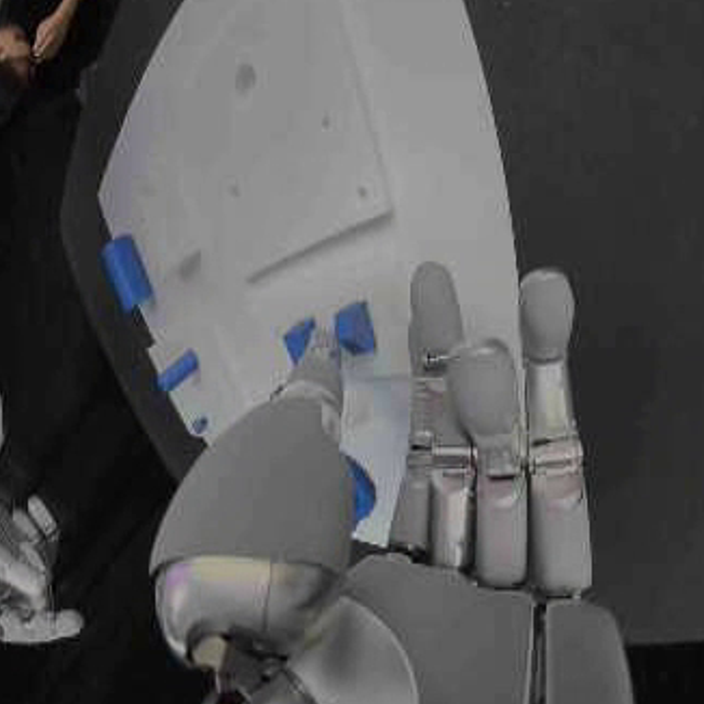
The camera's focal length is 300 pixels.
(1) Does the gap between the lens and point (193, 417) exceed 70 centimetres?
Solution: No
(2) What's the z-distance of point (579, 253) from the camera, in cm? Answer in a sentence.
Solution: In camera coordinates, point (579, 253) has a depth of 9.9 centimetres.
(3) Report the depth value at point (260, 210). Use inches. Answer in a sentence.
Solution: From the viewpoint of this photo, point (260, 210) is 6.1 inches away.
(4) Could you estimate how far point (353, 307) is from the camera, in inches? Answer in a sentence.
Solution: From the lens, point (353, 307) is about 5.7 inches away.
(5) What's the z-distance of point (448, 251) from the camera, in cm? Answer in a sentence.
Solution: Relative to the camera, point (448, 251) sits at a depth of 12.3 centimetres.
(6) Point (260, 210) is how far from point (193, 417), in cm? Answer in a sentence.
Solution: The Euclidean distance from point (193, 417) to point (260, 210) measures 24.5 centimetres.
